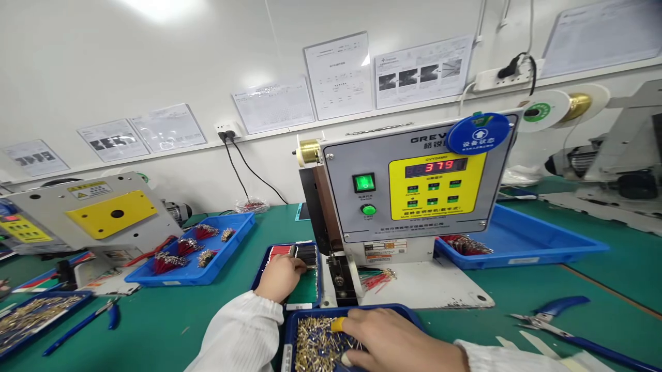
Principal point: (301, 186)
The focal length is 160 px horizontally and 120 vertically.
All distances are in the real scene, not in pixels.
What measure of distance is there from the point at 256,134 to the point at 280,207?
0.469 m

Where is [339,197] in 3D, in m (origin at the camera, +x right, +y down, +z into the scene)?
(0.048, 0.018, 0.208)

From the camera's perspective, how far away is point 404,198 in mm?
202

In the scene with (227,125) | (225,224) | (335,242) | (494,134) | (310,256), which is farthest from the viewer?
(225,224)

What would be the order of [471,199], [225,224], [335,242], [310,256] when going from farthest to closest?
[225,224] > [310,256] > [335,242] > [471,199]

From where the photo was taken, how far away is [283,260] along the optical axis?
34.6cm

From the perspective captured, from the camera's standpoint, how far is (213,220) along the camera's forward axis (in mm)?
754

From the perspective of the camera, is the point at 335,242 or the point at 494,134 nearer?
the point at 494,134

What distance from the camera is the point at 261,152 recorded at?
2.408ft

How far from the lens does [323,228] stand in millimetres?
279

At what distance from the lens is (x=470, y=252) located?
13.55 inches

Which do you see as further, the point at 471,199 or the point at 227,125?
the point at 227,125

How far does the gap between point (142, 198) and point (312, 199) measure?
0.577 metres

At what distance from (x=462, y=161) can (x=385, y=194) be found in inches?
3.58

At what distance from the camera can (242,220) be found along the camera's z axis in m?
0.726

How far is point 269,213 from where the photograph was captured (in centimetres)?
80.2

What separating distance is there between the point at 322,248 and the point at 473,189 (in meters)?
0.233

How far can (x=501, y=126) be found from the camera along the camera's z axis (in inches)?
5.91

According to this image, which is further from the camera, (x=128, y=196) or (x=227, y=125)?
(x=227, y=125)

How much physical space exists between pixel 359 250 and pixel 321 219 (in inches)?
7.08

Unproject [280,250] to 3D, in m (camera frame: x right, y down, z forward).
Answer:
(-0.065, 0.254, 0.490)

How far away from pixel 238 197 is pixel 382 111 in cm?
87.0

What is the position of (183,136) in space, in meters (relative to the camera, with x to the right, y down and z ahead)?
(-0.534, -0.300, 0.734)
